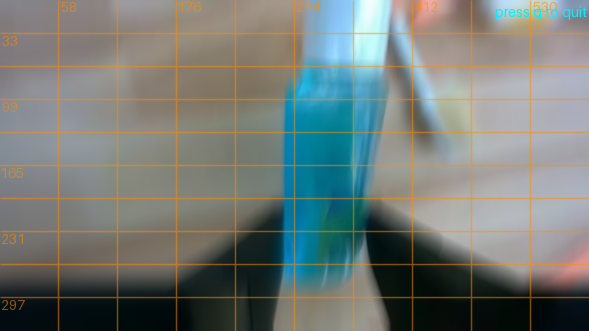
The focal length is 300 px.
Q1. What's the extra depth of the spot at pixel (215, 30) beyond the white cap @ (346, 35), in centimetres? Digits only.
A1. 3

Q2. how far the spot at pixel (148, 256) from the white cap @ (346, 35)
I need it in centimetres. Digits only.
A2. 12

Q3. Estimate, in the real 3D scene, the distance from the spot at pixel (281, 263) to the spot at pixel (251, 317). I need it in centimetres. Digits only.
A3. 3

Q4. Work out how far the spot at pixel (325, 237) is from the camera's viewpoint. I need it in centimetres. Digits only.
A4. 9

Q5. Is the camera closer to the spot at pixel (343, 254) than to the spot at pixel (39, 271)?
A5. Yes

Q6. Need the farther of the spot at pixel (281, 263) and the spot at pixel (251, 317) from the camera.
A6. spot at pixel (281, 263)

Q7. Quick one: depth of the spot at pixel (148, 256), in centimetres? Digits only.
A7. 13

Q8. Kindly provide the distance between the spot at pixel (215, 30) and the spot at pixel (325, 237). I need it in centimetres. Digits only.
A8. 8

